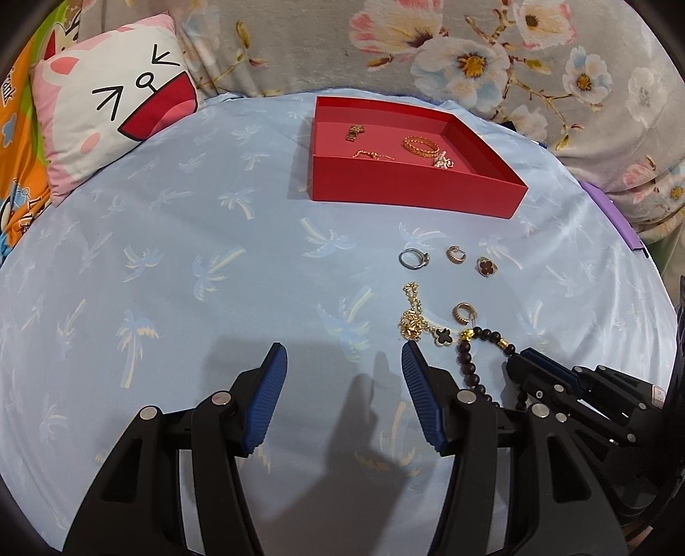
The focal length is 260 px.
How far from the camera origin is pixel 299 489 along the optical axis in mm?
101

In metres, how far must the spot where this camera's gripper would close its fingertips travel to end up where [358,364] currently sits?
0.027

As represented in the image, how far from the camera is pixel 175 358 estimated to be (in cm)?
13.5

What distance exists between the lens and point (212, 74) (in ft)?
1.337

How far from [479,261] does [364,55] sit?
47.7cm

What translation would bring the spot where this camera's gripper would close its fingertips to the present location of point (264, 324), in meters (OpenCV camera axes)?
(-0.049, -0.005, 0.029)

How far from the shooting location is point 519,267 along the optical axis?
22.0 centimetres

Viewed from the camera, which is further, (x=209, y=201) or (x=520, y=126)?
(x=520, y=126)

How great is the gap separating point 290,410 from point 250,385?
0.182 ft

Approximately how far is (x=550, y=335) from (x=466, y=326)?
9.1 centimetres

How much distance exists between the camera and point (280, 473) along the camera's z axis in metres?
0.105

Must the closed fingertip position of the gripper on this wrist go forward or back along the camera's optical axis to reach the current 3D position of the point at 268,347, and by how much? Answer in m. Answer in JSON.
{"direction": "forward", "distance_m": 0.020}

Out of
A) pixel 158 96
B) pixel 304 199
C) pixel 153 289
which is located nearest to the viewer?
pixel 153 289

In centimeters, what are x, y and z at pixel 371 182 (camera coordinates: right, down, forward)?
(2.6, -8.7, 23.1)

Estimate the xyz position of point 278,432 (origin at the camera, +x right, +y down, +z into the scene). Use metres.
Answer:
(-0.034, 0.082, 0.120)

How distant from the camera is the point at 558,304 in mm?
194

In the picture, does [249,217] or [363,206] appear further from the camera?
[363,206]

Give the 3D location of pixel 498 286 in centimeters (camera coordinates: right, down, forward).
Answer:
(13.6, 0.8, 20.1)

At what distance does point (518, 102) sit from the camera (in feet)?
1.356

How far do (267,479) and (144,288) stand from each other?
0.530 feet

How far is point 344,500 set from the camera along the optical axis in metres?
0.099

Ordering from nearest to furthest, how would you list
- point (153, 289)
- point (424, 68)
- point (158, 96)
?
1. point (153, 289)
2. point (158, 96)
3. point (424, 68)

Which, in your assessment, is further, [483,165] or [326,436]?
[483,165]

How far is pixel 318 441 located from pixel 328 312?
0.267 feet

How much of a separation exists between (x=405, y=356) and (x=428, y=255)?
0.372 feet

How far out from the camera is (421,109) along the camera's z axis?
0.370 metres

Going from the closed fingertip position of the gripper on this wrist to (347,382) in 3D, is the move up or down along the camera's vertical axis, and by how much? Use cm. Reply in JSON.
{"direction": "down", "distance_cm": 2.5}
